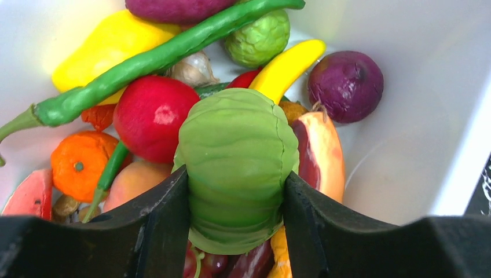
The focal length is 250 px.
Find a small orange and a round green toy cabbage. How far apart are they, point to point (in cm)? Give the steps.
Small orange: at (82, 153), depth ≈ 22.5 cm
Round green toy cabbage: at (237, 150), depth ≈ 11.6 cm
Offset in the image plane ≈ 14.3 cm
Depth offset = 22.5 − 11.6 = 10.9 cm
Straight-line distance = √(offset in the image plane² + depth offset²) = √(14.3² + 10.9²) = 18.0 cm
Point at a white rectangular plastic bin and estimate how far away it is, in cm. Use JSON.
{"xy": [416, 147], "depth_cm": 17.0}
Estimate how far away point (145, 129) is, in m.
0.180
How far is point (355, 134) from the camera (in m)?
0.263
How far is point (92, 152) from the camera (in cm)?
22.6
